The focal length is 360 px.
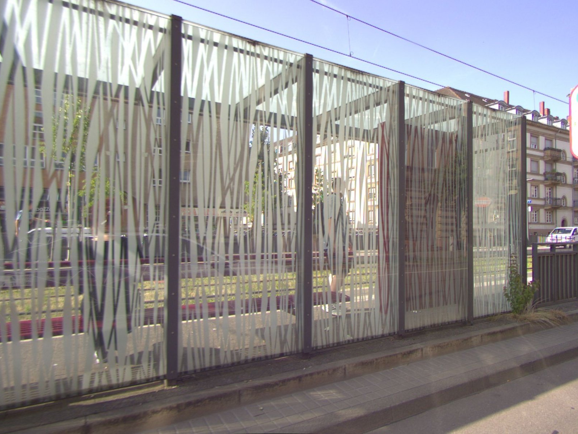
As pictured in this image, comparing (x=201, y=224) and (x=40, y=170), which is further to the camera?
(x=201, y=224)

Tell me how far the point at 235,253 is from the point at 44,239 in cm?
137

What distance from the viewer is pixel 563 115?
6.45 metres

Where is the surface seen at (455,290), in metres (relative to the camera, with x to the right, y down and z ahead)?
(2.03, 0.86, 4.41)

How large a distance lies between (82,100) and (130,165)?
1.62 ft

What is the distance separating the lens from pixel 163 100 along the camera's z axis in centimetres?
257

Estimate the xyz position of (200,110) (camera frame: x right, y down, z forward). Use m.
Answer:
(-0.68, -0.79, 2.73)

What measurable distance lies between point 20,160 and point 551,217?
62076mm

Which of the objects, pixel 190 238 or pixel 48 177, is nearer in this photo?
pixel 48 177

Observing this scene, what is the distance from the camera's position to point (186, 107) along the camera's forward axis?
267 centimetres

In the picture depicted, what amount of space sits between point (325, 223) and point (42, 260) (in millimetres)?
2538

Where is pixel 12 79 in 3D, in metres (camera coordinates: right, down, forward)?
(-1.72, -0.82, 2.16)

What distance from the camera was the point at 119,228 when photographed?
2513 millimetres

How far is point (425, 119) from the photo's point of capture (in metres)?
4.17

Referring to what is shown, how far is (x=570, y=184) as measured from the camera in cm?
5363

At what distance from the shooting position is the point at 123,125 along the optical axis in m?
2.47

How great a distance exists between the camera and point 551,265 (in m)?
5.22

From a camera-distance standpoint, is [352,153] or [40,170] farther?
[352,153]

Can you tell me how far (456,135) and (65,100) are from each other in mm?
4170

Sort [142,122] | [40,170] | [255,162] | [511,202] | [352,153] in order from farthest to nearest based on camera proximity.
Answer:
[511,202]
[352,153]
[255,162]
[142,122]
[40,170]

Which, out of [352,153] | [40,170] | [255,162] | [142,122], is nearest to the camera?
[40,170]

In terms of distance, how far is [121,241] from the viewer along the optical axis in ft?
8.73

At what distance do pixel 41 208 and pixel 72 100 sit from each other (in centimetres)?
70
